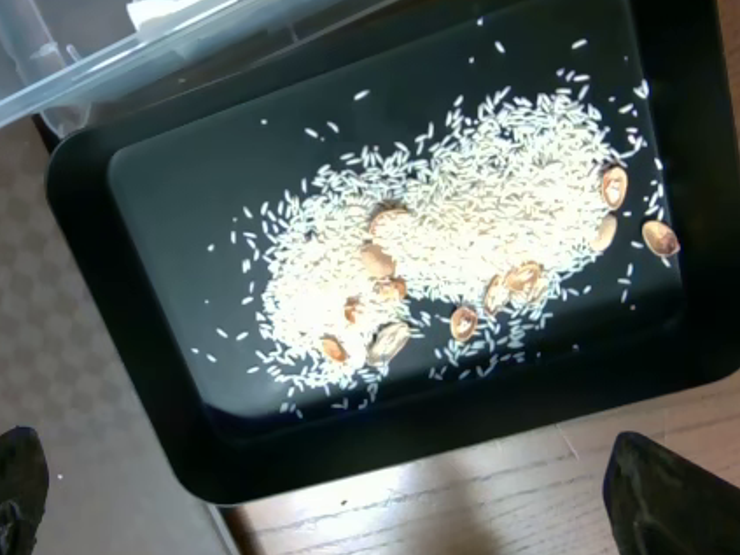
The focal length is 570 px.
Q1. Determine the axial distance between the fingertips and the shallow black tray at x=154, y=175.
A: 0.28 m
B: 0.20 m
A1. B

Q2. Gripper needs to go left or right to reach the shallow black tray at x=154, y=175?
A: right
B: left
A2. B

